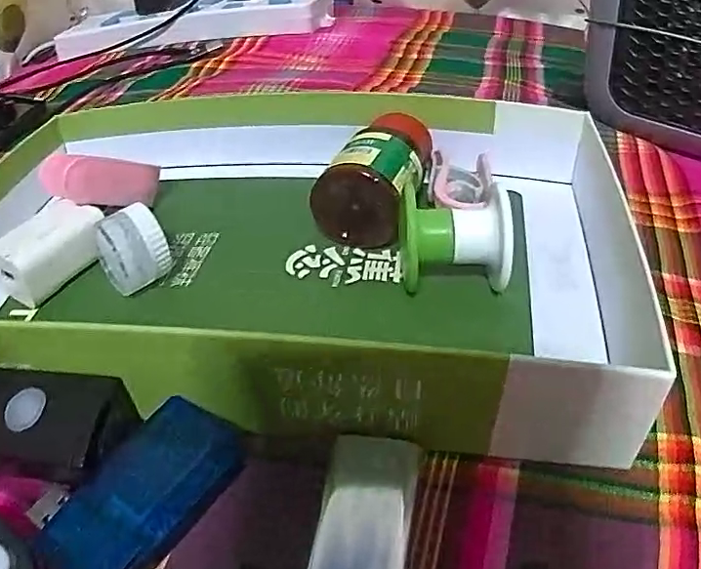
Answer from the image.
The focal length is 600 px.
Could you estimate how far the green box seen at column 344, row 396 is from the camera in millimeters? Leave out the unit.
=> 132
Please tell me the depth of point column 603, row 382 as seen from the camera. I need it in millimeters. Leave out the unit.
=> 116
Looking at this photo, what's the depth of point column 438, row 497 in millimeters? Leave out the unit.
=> 132
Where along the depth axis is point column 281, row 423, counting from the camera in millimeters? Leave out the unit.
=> 141
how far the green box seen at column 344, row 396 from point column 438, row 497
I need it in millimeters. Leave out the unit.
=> 32
